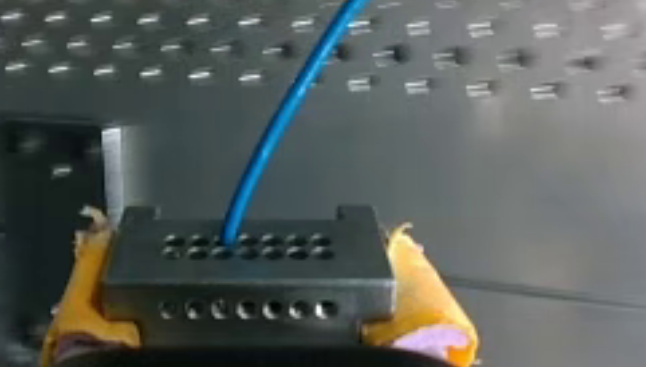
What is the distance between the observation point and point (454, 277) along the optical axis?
0.960 feet

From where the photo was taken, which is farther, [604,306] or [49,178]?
[49,178]

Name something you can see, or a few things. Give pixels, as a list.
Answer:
- grey connector block (247, 258)
- blue cable (352, 6)

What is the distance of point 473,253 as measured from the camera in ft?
0.949

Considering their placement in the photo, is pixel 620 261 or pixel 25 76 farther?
pixel 25 76

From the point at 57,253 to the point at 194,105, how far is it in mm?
87

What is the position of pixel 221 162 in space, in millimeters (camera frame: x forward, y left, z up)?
(302, 38, 8)

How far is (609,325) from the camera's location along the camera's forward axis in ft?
0.936

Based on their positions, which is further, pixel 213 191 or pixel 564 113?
pixel 213 191

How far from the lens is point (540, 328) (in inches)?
11.43

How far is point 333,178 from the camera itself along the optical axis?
0.964 ft

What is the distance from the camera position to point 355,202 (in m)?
0.295

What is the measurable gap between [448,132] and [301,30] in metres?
0.062

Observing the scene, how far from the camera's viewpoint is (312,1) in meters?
0.280

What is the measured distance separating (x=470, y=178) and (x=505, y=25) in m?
0.052

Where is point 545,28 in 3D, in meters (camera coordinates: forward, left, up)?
(0.268, -0.071, 0.050)

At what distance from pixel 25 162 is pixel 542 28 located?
20.2 centimetres

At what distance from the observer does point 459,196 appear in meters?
0.286
